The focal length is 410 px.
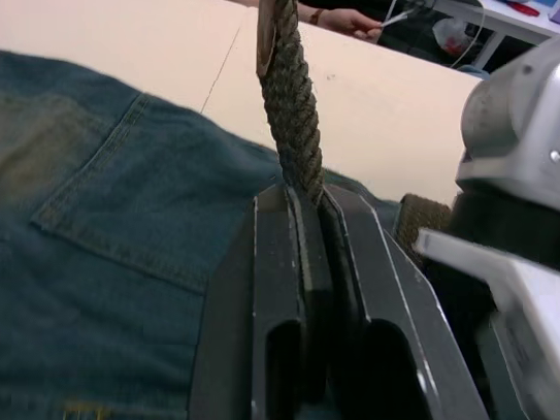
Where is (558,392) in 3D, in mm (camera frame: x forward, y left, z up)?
(85, -58, -38)

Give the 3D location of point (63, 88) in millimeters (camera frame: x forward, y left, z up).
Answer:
(336, 184, 103)

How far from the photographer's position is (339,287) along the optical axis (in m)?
0.064

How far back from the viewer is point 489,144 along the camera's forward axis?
0.165 metres

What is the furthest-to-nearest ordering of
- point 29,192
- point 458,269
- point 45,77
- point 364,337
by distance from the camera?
point 45,77, point 29,192, point 458,269, point 364,337

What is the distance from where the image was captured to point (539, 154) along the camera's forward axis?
141 millimetres

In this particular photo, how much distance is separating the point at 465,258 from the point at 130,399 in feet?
0.539

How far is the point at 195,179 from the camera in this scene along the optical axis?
318 millimetres

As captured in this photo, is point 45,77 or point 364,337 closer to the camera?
point 364,337

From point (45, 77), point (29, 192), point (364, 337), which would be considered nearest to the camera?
point (364, 337)

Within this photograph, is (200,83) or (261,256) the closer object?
(261,256)

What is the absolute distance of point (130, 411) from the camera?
7.52 inches

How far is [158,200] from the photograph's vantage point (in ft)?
0.967

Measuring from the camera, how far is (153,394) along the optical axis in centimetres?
19.9

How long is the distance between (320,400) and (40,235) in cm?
23.2

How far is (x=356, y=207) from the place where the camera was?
0.247 feet

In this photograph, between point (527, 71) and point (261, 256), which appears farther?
point (527, 71)

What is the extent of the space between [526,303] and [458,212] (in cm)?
8.8

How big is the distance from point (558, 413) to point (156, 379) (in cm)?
17.5

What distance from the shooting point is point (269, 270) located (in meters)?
0.062

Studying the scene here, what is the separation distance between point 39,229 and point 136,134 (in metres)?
0.115

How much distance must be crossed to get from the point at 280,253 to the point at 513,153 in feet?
0.404

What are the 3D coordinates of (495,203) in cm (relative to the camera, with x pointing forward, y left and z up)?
(16.1, -8.5, 0.2)
